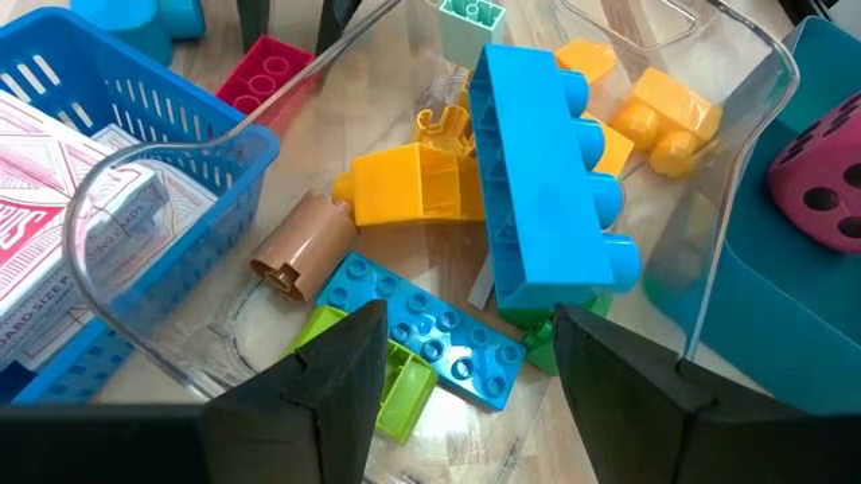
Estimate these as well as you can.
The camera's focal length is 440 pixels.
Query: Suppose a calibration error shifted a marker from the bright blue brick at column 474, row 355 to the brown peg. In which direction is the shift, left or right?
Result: left
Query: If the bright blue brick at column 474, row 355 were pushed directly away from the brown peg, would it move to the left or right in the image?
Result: right
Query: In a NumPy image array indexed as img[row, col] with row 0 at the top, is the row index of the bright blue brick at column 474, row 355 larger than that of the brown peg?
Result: yes
